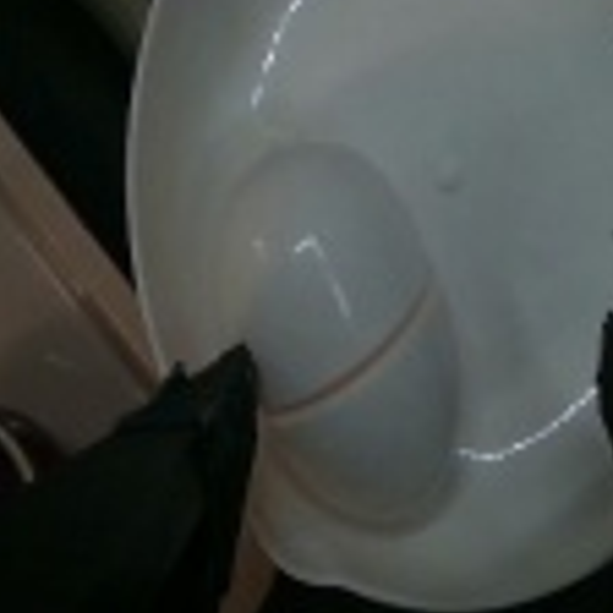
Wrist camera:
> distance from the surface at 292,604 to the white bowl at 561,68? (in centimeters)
11.4 centimeters.
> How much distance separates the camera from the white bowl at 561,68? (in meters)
0.170 meters.
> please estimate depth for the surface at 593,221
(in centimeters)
17.2 centimeters.
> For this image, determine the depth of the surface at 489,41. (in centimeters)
17.1 centimeters.
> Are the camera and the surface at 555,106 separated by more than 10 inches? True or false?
False.
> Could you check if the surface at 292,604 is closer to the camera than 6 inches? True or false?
False.
